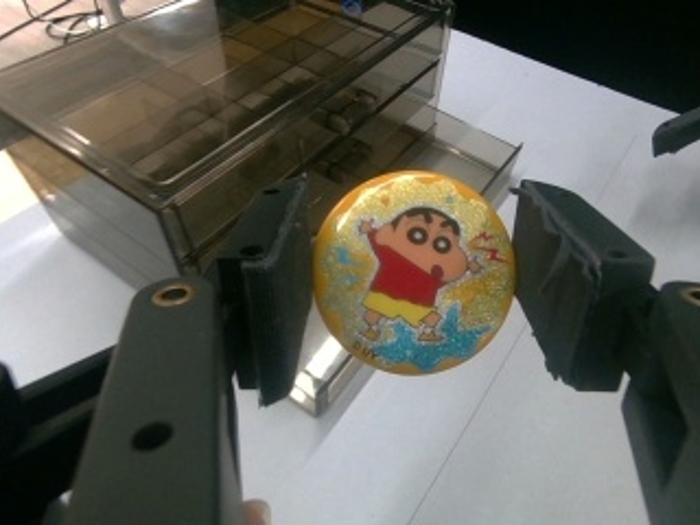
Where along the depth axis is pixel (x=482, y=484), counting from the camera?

Roughly 215 mm from the viewpoint.

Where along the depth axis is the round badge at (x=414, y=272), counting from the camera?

Roughly 93 mm from the viewpoint.

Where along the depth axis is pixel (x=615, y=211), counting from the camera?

Roughly 331 mm from the viewpoint.

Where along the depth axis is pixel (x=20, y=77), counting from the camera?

Roughly 233 mm from the viewpoint.

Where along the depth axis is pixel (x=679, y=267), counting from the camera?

Roughly 299 mm from the viewpoint.

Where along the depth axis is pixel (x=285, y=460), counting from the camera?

Roughly 221 mm from the viewpoint.

